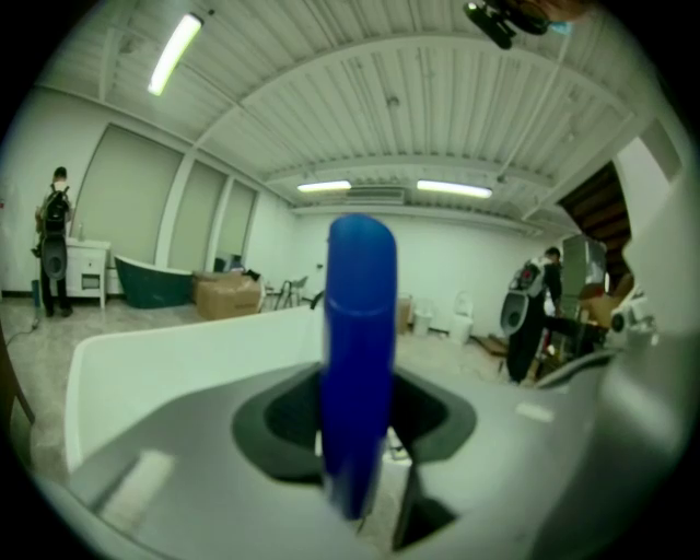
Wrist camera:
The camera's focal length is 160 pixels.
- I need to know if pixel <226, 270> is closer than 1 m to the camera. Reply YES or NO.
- NO
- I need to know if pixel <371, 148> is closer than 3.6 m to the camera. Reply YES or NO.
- YES
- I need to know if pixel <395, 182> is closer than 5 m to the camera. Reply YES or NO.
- YES
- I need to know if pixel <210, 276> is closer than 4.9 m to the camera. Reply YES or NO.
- YES
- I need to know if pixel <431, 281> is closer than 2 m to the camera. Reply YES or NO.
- NO
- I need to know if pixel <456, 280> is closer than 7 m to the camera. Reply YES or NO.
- YES
